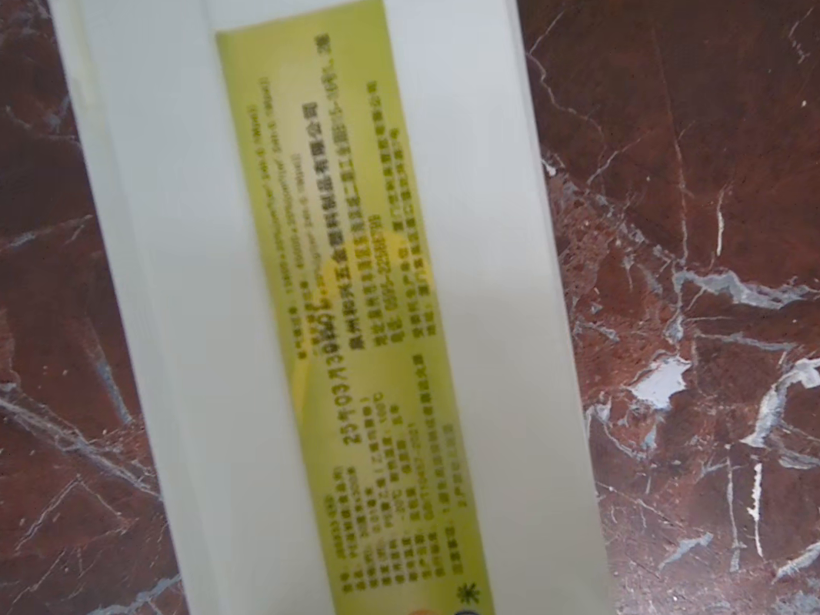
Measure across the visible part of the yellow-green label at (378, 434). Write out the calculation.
True span ≈ 2.9 cm
Edges: (301, 450), (458, 419)
Span in pixels = √((458 − 301)² + (450 − 419)²) = 160 px
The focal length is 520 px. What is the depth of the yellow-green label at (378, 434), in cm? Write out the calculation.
Distance = focal length × true span ÷ span in pixels = 520 × 2.9 ÷ 160 = 9.4 cm
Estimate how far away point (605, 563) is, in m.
0.095
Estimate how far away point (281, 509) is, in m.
0.096
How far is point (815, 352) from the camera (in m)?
0.182
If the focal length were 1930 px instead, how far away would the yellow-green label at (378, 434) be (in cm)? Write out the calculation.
Distance = focal length × true span ÷ span in pixels = 1930 × 2.9 ÷ 160 = 35.0 cm
